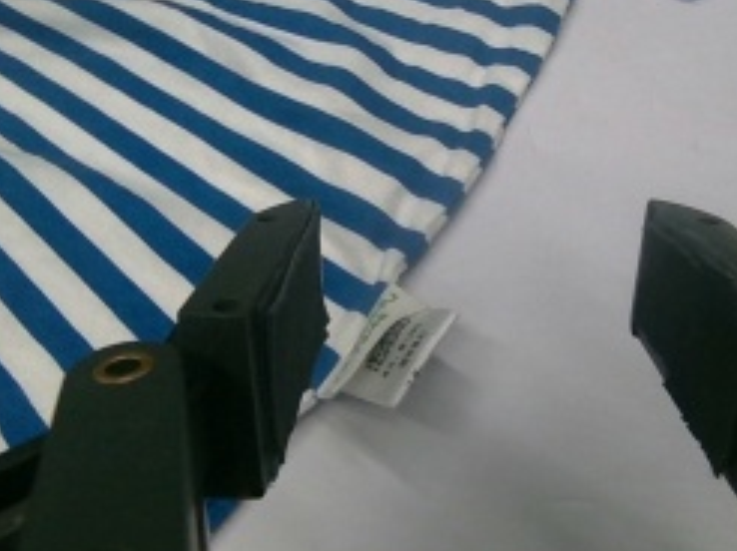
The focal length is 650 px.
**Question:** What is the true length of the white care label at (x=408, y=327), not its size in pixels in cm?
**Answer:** 2.5

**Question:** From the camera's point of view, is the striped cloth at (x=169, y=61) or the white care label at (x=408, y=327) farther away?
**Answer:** striped cloth

